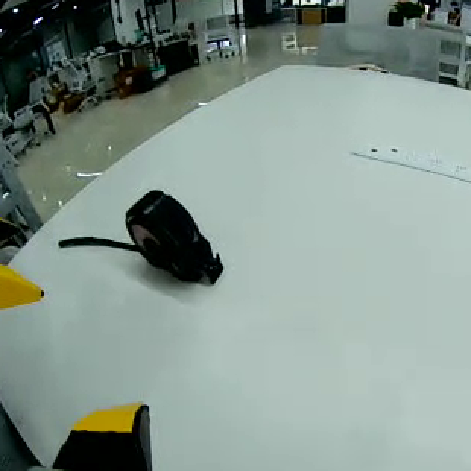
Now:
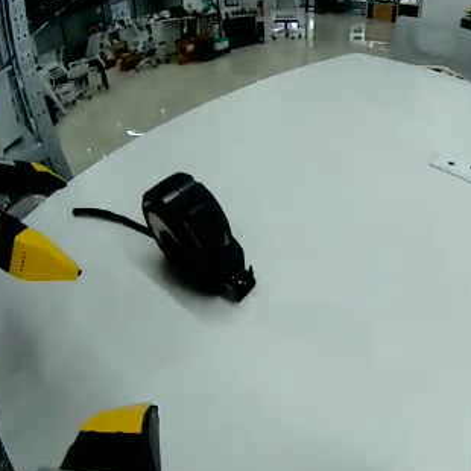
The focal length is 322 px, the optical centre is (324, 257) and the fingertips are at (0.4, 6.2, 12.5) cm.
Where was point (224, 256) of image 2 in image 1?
[196, 249]
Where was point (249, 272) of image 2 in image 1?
[217, 259]
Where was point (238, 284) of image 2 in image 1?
[210, 269]
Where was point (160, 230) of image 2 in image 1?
[143, 238]
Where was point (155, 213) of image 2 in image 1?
[139, 224]
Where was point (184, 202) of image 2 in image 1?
[160, 212]
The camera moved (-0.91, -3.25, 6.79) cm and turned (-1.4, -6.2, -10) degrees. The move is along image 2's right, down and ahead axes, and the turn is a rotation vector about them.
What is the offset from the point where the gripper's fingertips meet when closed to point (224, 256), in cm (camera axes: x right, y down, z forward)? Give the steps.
Match in image 1: (196, 249)
Lens distortion: small
Corrected for the turn = (196, 249) rotated by (1.4, 6.2, 10) degrees = (238, 223)
Parallax in y = 223 - 256 = -33 px
Pixels from centre = 223 - 257 = -34 px
Depth = (focal length * move down - pixels from centre * move ahead) / parallax = (322 * (-3.25) - (-34) * 6.79) / (-33) = (-1046.5 - (-230.86)) / (-33) = -815.64 / (-33) = 24.7 cm
Right of the camera: about -8.0 cm
Down from the camera: about -0.1 cm
From the fingertips = (right, down, depth) - fingertips = (-8.0, -0.1, 24.7) - (0.4, 6.2, 12.5) = (-8.4, -6.3, 12.2) cm
Is that point where the fingertips would close? no
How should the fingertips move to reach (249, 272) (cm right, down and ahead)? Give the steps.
Match in image 1: (217, 259)
Lens distortion: small
Corrected for the turn = (217, 259) rotated by (1.4, 6.2, 10) degrees = (256, 236)
Parallax in y = 236 - 272 = -36 px
Pixels from centre = 236 - 257 = -21 px
Depth = (focal length * move down - pixels from centre * move ahead) / parallax = (322 * (-3.25) - (-21) * 6.79) / (-36) = (-1046.5 - (-142.59)) / (-36) = -903.91 / (-36) = 25.1 cm
Right of the camera = (x - centre x) * depth / focal length = (249 - 324) * 25.1 / 322 = -5.8 cm
Down from the camera = (y - centre y) * depth / focal length = (272 - 257) * 25.1 / 322 = 1.2 cm
From the fingertips = (right, down, depth) - fingertips = (-5.8, 1.2, 25.1) - (0.4, 6.2, 12.5) = (-6.2, -5.0, 12.6) cm
Is that point where the fingertips would close? no
